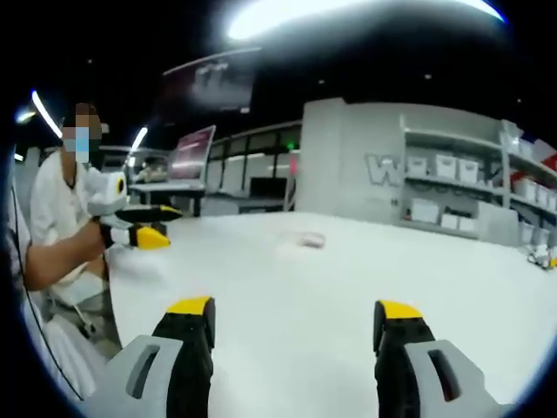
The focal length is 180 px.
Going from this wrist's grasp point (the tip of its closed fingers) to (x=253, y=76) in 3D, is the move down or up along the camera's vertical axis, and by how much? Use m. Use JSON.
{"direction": "up", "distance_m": 0.501}

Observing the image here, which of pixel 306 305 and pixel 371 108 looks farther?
pixel 371 108

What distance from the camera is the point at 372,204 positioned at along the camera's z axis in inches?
77.95

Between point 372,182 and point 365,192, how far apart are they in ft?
0.469

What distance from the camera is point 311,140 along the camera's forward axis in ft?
7.630

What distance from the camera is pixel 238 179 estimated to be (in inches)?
139.68

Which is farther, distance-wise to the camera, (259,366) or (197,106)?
(197,106)

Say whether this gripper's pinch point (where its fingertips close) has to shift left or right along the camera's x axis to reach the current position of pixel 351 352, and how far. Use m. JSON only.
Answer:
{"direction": "right", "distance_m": 0.040}

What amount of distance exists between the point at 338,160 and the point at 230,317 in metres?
2.245

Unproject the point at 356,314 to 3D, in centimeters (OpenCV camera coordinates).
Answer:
(7.2, 10.7, 16.7)

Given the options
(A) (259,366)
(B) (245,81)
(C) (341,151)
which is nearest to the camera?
(A) (259,366)

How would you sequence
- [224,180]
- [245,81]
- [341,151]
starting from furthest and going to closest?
[224,180] → [341,151] → [245,81]

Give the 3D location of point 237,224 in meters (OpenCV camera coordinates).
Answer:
(-0.166, 0.030, 0.571)

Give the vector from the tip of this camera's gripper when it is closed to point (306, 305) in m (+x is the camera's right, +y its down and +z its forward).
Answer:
(0.008, 0.044, 0.057)

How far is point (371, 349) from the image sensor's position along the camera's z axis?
0.114m

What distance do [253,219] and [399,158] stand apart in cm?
189.7

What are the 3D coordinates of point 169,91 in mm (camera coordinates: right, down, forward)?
(-477, -490, 487)

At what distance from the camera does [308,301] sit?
19.2 cm

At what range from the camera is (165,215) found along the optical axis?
281 millimetres

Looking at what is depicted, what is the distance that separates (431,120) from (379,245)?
2.203m

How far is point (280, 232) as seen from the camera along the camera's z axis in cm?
52.2

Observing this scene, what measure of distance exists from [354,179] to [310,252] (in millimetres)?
1926

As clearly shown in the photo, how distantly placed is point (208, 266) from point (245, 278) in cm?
6.4

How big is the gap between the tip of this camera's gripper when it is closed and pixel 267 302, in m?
0.077

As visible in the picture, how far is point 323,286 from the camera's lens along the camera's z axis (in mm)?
226

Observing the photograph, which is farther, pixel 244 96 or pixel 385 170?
pixel 385 170

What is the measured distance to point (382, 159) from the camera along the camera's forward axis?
6.188 ft
